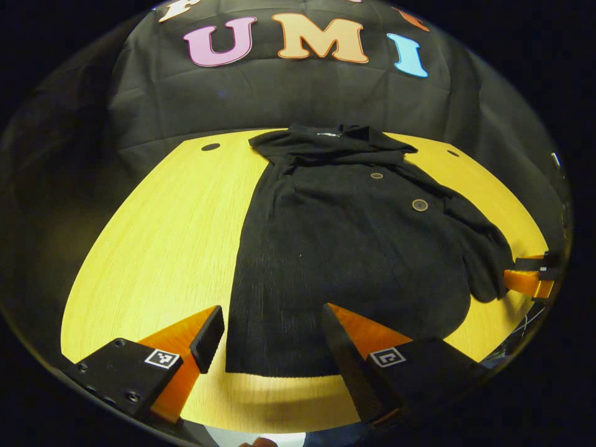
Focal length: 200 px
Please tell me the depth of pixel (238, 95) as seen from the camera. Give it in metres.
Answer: 0.56 metres
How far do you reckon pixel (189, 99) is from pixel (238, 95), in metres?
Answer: 0.20 metres
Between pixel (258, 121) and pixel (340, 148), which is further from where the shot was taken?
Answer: pixel (258, 121)
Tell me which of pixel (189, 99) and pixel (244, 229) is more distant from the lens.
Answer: pixel (189, 99)
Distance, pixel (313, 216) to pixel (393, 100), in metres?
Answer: 0.77 metres
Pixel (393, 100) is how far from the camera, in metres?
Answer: 0.58 metres
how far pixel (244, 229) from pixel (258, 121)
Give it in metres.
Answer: 0.63 metres
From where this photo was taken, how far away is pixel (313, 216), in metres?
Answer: 0.22 metres
